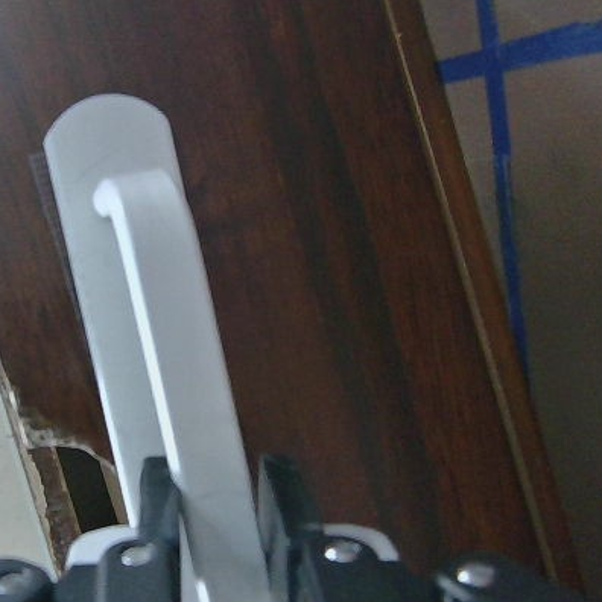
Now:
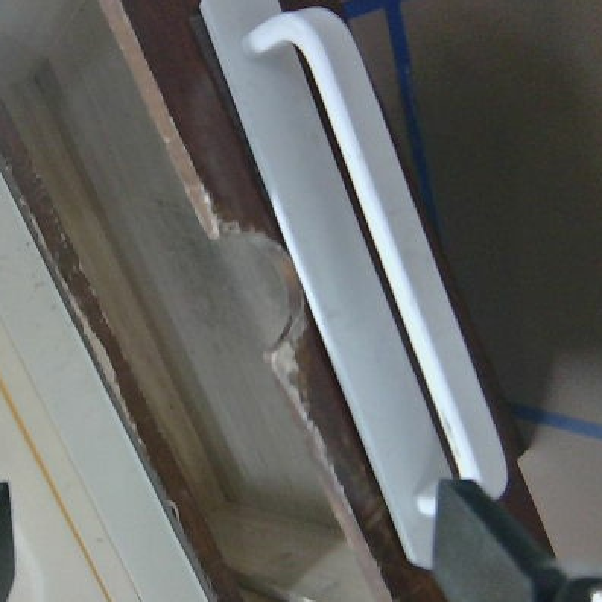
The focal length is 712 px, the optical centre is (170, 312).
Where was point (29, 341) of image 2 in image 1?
out of view
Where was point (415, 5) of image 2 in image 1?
[522, 80]
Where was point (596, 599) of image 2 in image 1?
on the gripper
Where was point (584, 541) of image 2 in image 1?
out of view
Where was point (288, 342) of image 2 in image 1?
hidden
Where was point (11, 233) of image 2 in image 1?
out of view
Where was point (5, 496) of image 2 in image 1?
on the gripper
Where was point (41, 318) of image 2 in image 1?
out of view
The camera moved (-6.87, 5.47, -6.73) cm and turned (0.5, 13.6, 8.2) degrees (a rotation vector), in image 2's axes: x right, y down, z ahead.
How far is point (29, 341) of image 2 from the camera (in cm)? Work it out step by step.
In image 1: out of view, so can't triangulate
Depth by eye ~ 30.3 cm
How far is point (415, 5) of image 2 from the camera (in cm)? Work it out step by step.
In image 1: (522, 80)
Lens distortion: small
Without the rotation = (522, 80) rotated by (-0.5, -13.6, -8.2) degrees = (298, 72)
Shift in x = 298 - 415 = -117 px
Pixels from centre = 298 - 170 = 128 px
Depth = (focal length * move right - pixels from centre * move ahead) / shift = (712 * (-6.87) - 128 * (-6.73)) / (-117) = (-4891.44 - (-861.44)) / (-117) = -4030 / (-117) = 34.4 cm
